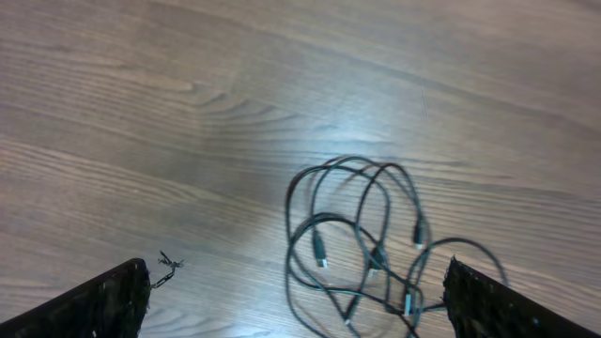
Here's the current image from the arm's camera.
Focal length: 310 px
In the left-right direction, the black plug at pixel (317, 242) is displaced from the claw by 2.1 centimeters right.
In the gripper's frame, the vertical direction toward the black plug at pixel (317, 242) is down.
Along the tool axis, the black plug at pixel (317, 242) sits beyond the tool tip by 24.4 centimeters.
